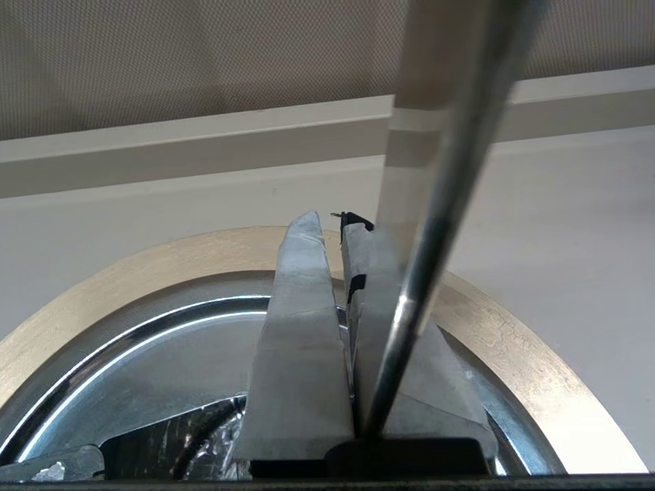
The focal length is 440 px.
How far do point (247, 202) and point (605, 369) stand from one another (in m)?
0.181

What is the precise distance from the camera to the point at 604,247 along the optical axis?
0.215m

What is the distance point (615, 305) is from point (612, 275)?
0.015m

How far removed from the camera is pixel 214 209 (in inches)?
9.20

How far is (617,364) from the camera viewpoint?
0.189 metres

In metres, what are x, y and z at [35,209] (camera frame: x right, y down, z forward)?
(-0.164, -0.020, 0.236)

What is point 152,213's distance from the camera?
23.3 centimetres

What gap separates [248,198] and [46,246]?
0.362 ft

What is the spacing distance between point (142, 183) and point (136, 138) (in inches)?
1.14

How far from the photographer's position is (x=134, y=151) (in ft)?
0.730

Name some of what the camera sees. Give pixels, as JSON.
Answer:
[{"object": "lid", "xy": [166, 355]}, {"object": "ladle handle", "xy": [439, 204]}]

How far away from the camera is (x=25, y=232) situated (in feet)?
0.750

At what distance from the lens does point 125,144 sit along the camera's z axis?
0.721ft

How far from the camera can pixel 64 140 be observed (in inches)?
8.69

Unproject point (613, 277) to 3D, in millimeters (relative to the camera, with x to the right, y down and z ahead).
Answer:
(129, 14, 207)
